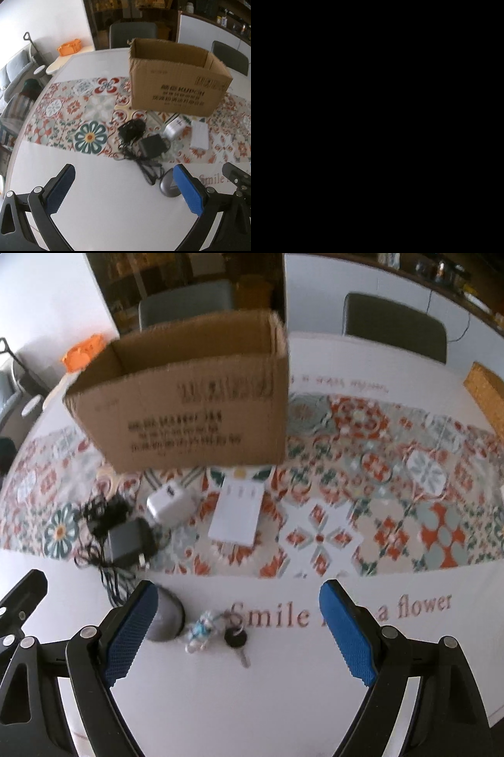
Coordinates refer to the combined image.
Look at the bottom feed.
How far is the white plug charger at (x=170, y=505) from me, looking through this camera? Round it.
Approximately 0.24 meters
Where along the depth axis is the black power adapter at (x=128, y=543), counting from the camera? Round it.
Approximately 0.23 meters
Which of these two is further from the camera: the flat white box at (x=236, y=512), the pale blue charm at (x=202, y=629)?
The flat white box
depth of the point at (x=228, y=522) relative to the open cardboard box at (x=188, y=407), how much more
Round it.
Approximately 0.05 meters
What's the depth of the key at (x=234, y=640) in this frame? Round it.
Approximately 0.21 meters
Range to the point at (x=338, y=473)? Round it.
Approximately 0.29 meters
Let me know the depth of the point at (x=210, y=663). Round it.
Approximately 0.20 meters
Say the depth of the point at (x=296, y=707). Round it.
Approximately 0.17 meters
